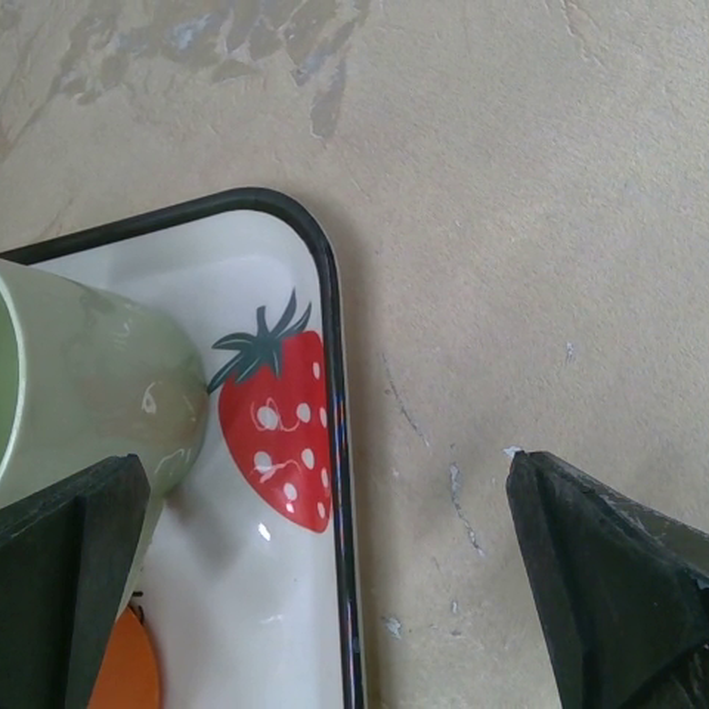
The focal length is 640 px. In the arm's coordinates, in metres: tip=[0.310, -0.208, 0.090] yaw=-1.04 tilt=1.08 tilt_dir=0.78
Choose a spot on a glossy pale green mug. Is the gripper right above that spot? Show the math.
Glossy pale green mug: pixel (24, 412)
Where the gripper would land: (430, 474)
Gap right in the picture ~ -0.080 m
Gap up in the picture ~ 0.013 m
Picture right, in the arm's axes = (cos(yaw), sin(yaw)) = (cos(-1.04), sin(-1.04)) = (0.506, -0.862)
Picture up, in the arm's axes = (-sin(yaw), cos(yaw)) = (0.862, 0.506)
Move = gap right * picture right + gap up * picture up = -0.080 * (0.506, -0.862) + 0.013 * (0.862, 0.506) = (-0.029, 0.076) m
Target = tip + move = (0.310, -0.208) + (-0.029, 0.076) = (0.281, -0.132) m
Length of the move = sqrt((-0.029)**2 + 0.076**2) = 0.081 m
Lined up (within 0.02 m)? 0.081 >= 0.02, so no
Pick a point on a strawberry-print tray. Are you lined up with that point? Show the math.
Strawberry-print tray: pixel (220, 259)
Where the gripper would land: (430, 474)
Gap right in the picture ~ -0.081 m
Gap up in the picture ~ 0.083 m
Picture right, in the arm's axes = (cos(yaw), sin(yaw)) = (cos(-1.04), sin(-1.04)) = (0.506, -0.862)
Picture up, in the arm's axes = (-sin(yaw), cos(yaw)) = (0.862, 0.506)
Move = gap right * picture right + gap up * picture up = -0.081 * (0.506, -0.862) + 0.083 * (0.862, 0.506) = (0.031, 0.112) m
Target = tip + move = (0.310, -0.208) + (0.031, 0.112) = (0.341, -0.096) m
Length of the move = sqrt(0.031**2 + 0.112**2) = 0.116 m
Lined up (within 0.02 m)? 0.116 >= 0.02, so no
